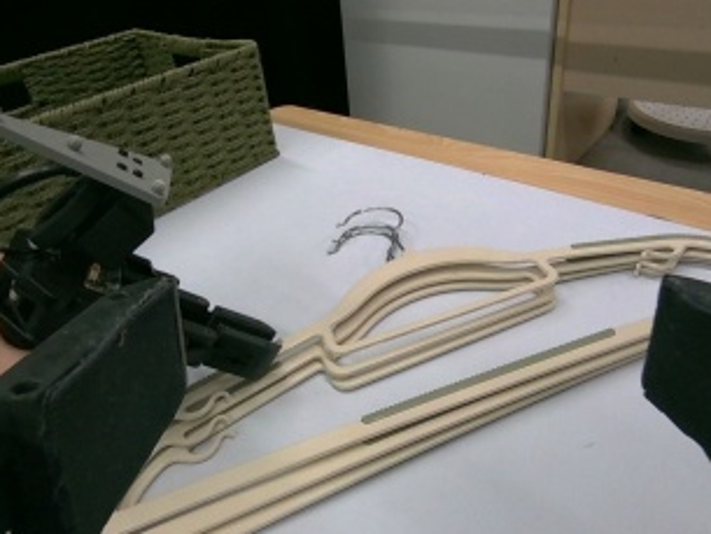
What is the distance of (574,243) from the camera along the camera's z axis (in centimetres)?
36.1

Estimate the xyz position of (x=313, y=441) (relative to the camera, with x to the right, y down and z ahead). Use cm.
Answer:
(-2.2, 9.0, 26.2)

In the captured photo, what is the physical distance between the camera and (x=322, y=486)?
24.2 cm

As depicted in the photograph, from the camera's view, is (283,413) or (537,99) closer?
(283,413)

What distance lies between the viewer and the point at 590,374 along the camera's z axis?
0.274 meters

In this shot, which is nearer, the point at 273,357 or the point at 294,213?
the point at 273,357

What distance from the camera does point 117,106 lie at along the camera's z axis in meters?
0.429

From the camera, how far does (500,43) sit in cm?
141.6

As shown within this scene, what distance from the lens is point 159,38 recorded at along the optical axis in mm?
606

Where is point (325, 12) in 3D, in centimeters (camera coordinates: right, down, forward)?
(-9.5, -80.2, 158.8)

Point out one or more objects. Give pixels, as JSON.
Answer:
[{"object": "hangers", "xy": [481, 322]}]

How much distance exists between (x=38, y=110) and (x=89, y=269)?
0.489m

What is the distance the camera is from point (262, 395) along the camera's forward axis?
0.954 ft

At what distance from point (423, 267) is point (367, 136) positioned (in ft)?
1.042

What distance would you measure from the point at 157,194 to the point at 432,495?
182mm

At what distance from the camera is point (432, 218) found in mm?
423

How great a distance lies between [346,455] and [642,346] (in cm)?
17.6

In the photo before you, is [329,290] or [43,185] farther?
[43,185]
